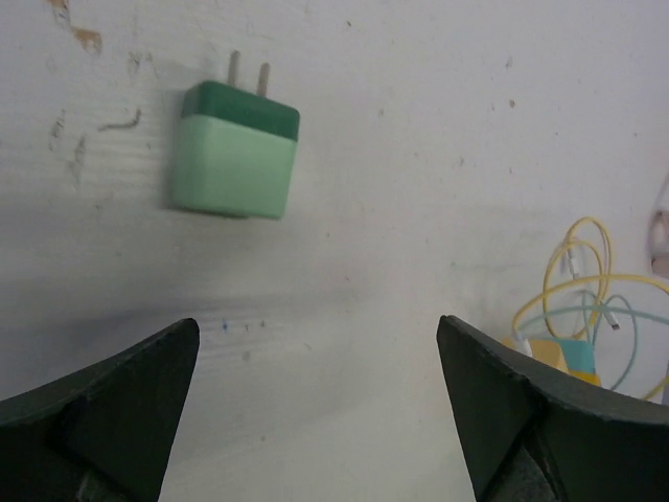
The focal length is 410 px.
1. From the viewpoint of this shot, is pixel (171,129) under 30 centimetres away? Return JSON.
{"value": true}
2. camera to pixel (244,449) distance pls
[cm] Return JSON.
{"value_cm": 19}
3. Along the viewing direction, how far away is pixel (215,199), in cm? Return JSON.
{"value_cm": 15}
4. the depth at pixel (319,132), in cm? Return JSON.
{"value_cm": 20}
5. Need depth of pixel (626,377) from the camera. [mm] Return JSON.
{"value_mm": 533}
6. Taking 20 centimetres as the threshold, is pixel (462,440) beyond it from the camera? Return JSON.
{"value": false}
